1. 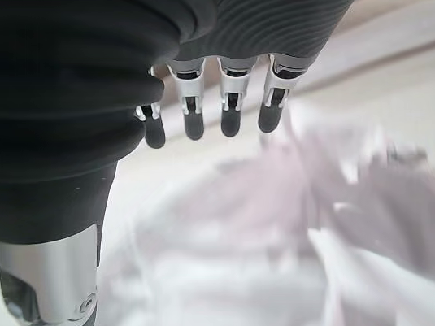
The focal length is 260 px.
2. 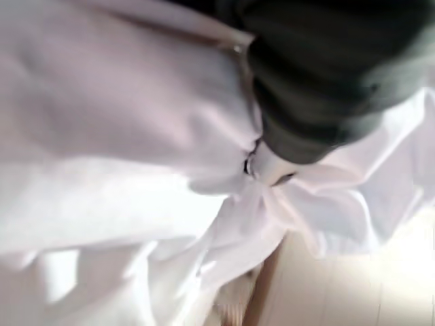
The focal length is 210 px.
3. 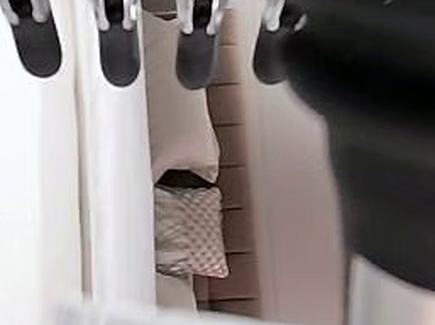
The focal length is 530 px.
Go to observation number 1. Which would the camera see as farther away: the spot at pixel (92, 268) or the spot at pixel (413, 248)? The spot at pixel (413, 248)
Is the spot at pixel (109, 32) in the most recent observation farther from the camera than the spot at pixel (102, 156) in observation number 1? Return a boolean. True
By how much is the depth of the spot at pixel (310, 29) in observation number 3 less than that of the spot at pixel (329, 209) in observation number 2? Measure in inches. 1.2 inches
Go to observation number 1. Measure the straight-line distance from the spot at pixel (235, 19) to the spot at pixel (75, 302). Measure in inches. 3.9 inches
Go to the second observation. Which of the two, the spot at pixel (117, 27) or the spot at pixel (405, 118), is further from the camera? The spot at pixel (405, 118)
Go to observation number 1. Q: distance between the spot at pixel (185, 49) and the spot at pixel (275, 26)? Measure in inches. 1.3 inches
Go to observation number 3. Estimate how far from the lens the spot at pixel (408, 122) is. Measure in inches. 2.9 inches
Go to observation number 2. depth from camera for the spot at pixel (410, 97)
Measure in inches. 2.6 inches
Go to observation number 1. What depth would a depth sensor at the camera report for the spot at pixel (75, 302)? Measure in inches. 3.0 inches
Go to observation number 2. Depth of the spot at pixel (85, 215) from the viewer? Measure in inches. 3.3 inches
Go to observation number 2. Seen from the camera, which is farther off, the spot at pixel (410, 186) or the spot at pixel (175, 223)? The spot at pixel (410, 186)
